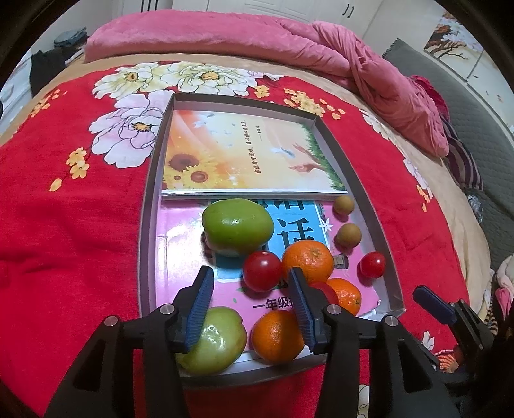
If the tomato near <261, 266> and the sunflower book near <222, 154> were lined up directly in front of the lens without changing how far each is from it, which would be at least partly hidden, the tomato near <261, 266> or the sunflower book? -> The sunflower book.
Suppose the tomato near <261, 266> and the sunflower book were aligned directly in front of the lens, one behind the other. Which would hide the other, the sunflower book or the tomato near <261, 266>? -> The tomato.
